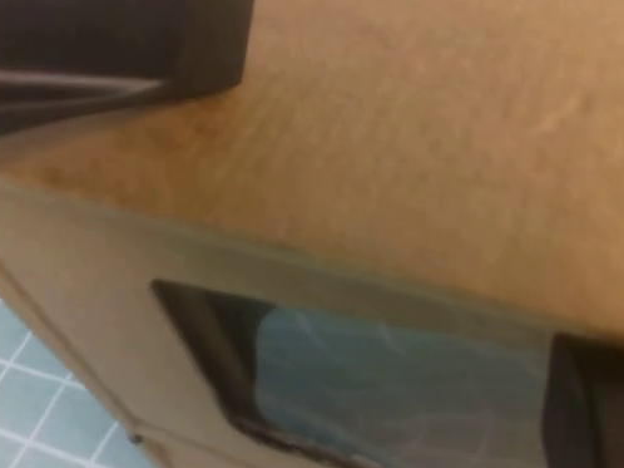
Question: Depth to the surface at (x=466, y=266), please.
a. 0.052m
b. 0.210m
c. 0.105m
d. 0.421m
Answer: c

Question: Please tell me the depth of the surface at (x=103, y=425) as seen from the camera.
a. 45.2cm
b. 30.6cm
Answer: a

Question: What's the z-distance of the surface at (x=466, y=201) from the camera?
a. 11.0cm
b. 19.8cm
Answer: a

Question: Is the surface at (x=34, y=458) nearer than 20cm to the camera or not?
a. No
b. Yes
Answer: a

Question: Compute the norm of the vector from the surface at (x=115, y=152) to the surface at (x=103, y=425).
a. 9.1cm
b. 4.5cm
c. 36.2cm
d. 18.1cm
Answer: c

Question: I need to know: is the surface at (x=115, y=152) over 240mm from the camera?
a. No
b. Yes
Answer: a

